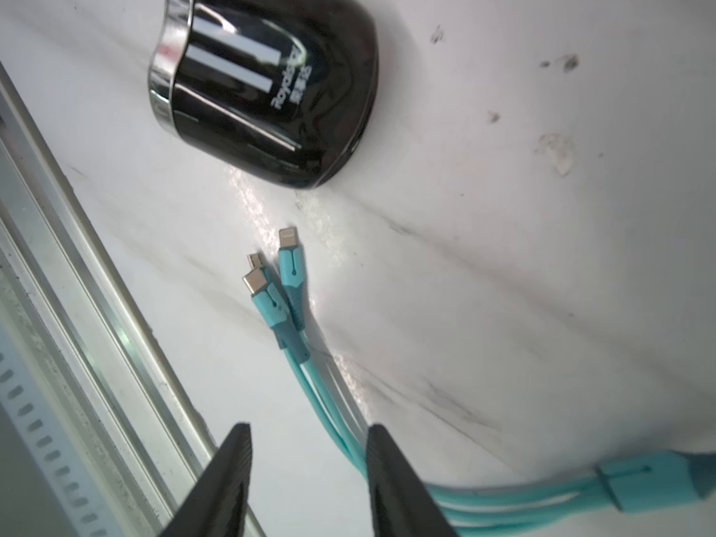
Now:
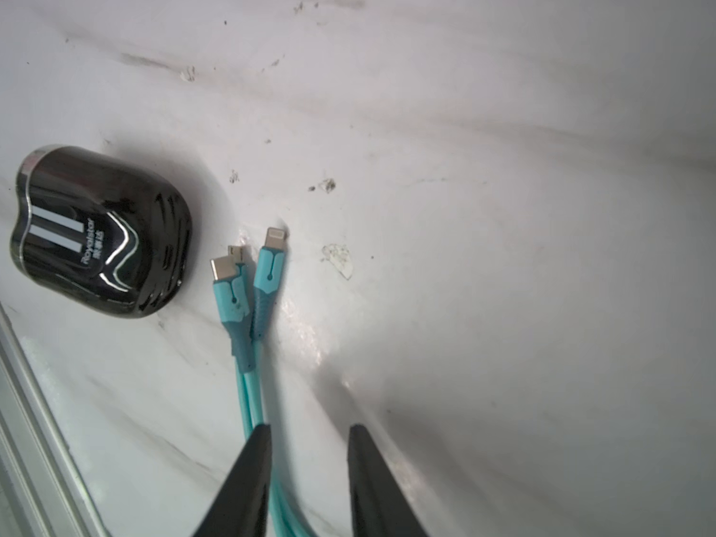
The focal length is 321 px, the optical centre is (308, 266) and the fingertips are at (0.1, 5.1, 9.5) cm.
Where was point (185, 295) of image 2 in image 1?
[340, 174]
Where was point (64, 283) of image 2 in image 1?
[233, 133]
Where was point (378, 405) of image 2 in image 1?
[561, 309]
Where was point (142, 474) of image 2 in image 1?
[249, 362]
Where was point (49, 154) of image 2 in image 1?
out of view
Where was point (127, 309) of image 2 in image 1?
[307, 177]
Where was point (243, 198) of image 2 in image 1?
[445, 64]
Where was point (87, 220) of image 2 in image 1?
[289, 49]
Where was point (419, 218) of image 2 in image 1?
[674, 116]
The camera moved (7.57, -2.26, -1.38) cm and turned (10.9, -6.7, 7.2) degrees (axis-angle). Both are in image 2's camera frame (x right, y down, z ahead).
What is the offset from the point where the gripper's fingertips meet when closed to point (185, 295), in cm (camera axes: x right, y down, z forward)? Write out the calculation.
In image 1: (340, 174)
Lens distortion: small
With the camera's turn undone = (340, 174) rotated by (-10.9, 6.7, -7.2) degrees = (369, 231)
Parallax in x = 369 - 185 = 184 px
Pixels from centre = 369 - 308 = 61 px
Depth = (focal length * move right - pixels from centre * move ahead) / parallax = (321 * 7.57 - 61 * (-1.38)) / 184 = (2429.97 - (-84.18)) / 184 = 2514.15 / 184 = 13.7 cm
Right of the camera = (x - centre x) * depth / focal length = (185 - 308) * 13.7 / 321 = -5.2 cm
Down from the camera = (y - centre y) * depth / focal length = (295 - 266) * 13.7 / 321 = 1.2 cm
Offset = (right, down, depth) - fingertips = (-5.2, 1.2, 13.7) - (0.1, 5.1, 9.5) = (-5.3, -3.9, 4.2) cm
Is that point where the fingertips would close? no
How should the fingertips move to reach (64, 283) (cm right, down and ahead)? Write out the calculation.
In image 1: (233, 133)
Lens distortion: small
With the camera's turn undone = (233, 133) rotated by (-10.9, 6.7, -7.2) degrees = (264, 209)
Parallax in x = 264 - 64 = 200 px
Pixels from centre = 264 - 308 = -44 px
Depth = (focal length * move right - pixels from centre * move ahead) / parallax = (321 * 7.57 - (-44) * (-1.38)) / 200 = (2429.97 - 60.72) / 200 = 2369.25 / 200 = 11.8 cm
Right of the camera = (x - centre x) * depth / focal length = (64 - 308) * 11.8 / 321 = -9.0 cm
Down from the camera = (y - centre y) * depth / focal length = (283 - 266) * 11.8 / 321 = 0.6 cm
Offset = (right, down, depth) - fingertips = (-9.0, 0.6, 11.8) - (0.1, 5.1, 9.5) = (-9.1, -4.5, 2.3) cm
Is that point where the fingertips would close? no
